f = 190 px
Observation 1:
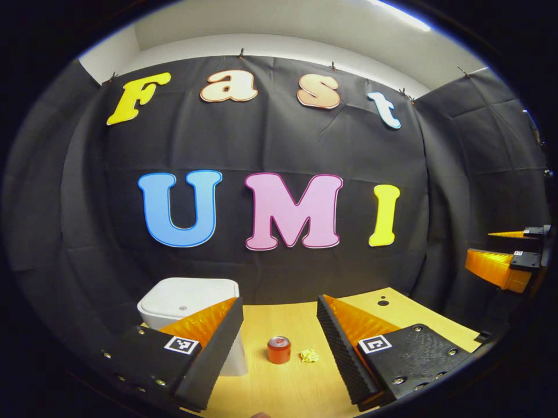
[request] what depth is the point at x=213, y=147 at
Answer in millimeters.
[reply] 627 mm
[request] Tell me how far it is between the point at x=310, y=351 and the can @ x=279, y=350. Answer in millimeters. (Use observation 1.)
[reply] 158 mm
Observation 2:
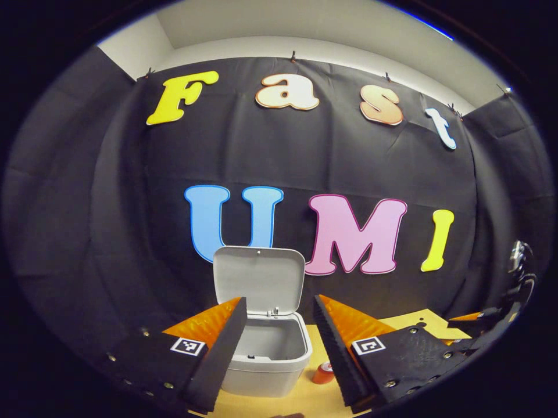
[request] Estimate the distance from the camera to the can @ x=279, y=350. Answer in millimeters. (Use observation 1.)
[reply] 337 mm
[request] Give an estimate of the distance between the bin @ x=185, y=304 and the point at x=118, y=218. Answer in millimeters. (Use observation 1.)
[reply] 585 mm
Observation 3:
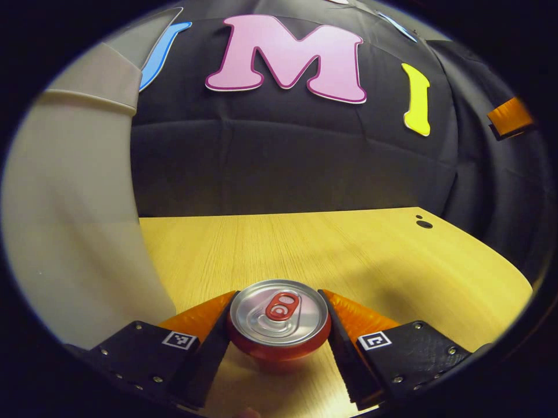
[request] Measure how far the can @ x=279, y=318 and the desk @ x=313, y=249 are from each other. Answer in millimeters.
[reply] 244 mm
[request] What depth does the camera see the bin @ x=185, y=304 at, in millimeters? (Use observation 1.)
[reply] 290 mm
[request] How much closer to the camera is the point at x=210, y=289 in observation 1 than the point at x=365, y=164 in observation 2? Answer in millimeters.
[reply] 208 mm
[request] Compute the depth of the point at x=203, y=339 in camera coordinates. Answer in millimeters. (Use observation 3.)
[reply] 70 mm
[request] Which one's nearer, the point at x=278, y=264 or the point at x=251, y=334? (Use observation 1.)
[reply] the point at x=251, y=334
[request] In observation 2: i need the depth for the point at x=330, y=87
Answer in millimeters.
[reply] 610 mm
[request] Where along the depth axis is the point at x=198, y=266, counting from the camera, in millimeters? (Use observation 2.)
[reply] 612 mm
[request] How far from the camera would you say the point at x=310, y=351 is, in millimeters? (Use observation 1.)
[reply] 409 mm
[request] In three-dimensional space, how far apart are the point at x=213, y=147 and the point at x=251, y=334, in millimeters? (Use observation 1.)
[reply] 788 mm
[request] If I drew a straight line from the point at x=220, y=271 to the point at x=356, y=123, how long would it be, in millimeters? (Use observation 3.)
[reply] 452 mm
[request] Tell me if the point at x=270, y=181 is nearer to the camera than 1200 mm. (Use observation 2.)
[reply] yes
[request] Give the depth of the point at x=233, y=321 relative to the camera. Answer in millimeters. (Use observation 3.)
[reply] 92 mm
